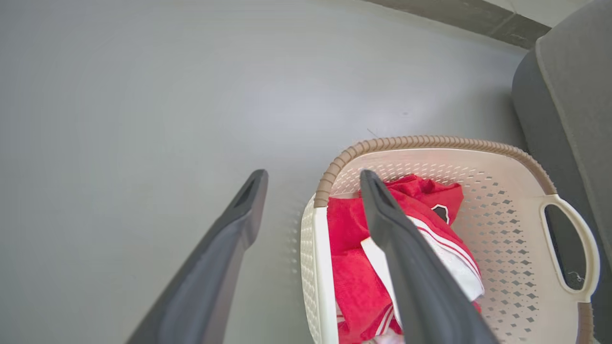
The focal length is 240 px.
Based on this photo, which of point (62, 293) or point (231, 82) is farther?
point (231, 82)

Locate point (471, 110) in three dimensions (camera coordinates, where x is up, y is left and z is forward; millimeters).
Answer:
(114, -352, 486)

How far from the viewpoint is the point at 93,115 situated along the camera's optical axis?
28.6 cm

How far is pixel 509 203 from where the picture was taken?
10.51 inches

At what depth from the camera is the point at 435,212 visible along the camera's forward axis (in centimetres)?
27.8

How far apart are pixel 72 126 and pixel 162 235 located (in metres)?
0.18

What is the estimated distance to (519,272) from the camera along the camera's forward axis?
250mm

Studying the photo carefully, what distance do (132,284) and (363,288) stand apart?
0.816ft

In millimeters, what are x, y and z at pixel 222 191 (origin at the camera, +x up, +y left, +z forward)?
(-36, 107, 305)

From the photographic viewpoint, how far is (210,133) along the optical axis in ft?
1.06

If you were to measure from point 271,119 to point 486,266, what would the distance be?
345 millimetres

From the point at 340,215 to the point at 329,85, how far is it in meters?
0.24

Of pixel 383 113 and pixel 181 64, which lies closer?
pixel 181 64

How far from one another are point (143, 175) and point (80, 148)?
0.08 meters

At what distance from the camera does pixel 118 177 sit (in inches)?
10.87

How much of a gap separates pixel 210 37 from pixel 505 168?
44.6 centimetres

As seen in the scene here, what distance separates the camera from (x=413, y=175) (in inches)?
11.27

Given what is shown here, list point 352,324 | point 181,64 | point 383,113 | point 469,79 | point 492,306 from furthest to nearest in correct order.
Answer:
point 469,79, point 383,113, point 181,64, point 492,306, point 352,324

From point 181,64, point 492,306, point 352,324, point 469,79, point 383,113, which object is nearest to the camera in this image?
point 352,324

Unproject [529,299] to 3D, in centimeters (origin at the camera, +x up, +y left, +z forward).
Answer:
(-14.6, -24.1, 23.5)

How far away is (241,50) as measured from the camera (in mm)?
374

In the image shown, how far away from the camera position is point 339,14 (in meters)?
0.46
